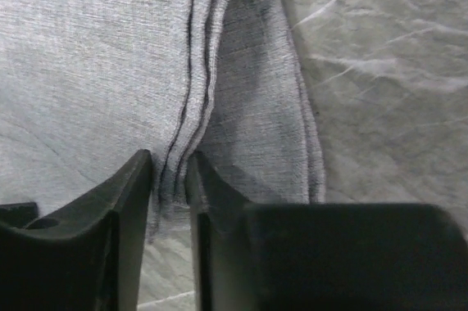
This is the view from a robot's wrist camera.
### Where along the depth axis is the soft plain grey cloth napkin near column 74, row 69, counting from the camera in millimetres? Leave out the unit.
166

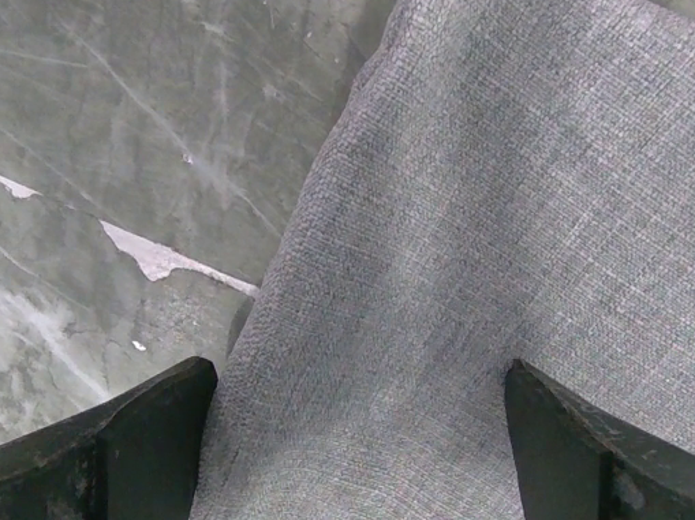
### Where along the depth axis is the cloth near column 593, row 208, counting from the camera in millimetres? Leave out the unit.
131

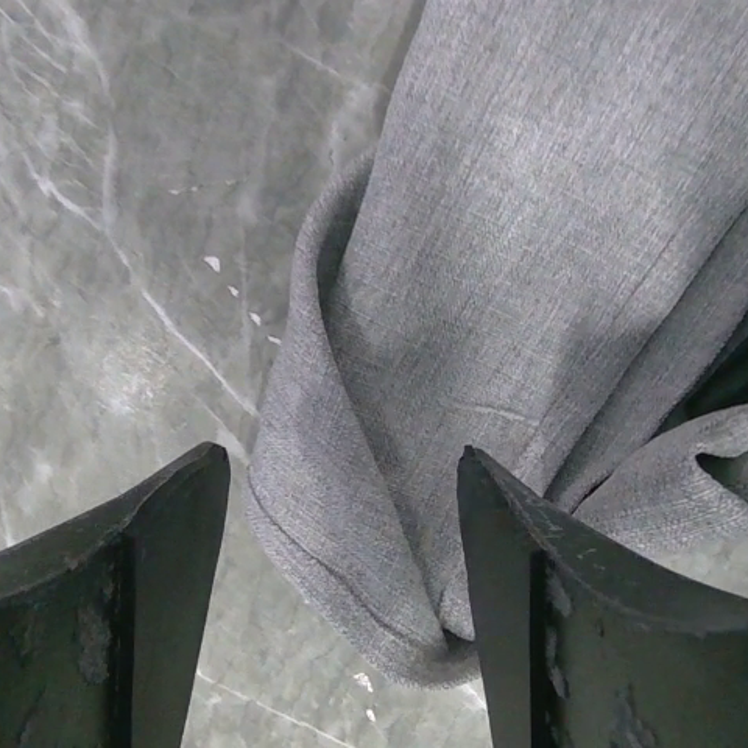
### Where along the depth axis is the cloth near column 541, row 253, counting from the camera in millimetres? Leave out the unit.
175

